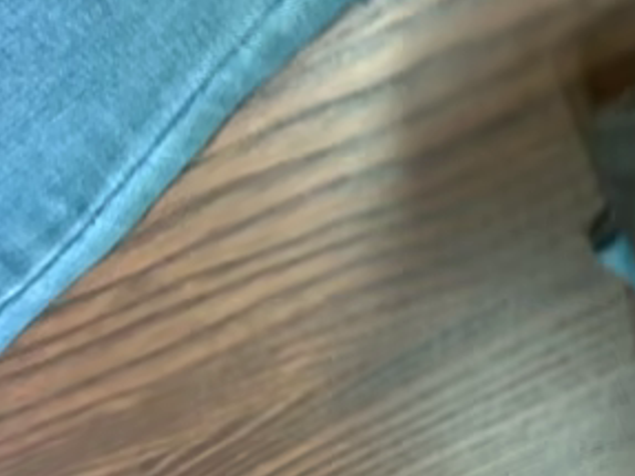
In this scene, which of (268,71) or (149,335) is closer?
(268,71)

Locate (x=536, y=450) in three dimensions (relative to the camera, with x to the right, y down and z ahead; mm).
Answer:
(61, 59, 190)

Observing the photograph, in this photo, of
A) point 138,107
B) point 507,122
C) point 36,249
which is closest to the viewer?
point 507,122

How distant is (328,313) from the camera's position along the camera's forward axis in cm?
19.0

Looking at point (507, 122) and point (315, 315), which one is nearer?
point (507, 122)

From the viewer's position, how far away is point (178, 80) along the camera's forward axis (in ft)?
0.584

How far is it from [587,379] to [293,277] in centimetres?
8.2

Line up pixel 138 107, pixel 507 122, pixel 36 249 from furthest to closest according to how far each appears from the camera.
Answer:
pixel 36 249, pixel 138 107, pixel 507 122

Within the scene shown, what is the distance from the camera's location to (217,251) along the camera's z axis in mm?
191

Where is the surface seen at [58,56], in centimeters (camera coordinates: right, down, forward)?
(-5.8, -4.2, 18.3)

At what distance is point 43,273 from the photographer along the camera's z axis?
206 millimetres

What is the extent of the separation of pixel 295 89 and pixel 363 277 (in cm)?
4.9

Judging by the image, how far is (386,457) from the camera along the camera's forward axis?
202 mm

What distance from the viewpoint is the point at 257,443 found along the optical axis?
21.0 cm

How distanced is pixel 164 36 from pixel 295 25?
0.100 ft

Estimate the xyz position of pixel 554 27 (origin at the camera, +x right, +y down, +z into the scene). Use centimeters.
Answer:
(5.1, -4.6, 15.2)

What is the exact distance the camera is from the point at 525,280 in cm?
17.4

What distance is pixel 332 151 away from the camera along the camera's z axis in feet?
0.573

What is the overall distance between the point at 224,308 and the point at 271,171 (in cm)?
4.1

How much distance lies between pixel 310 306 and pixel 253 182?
3.5 cm

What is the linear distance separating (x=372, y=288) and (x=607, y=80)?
0.251ft

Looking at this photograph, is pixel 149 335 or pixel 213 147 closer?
pixel 213 147

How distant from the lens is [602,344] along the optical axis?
0.175 meters
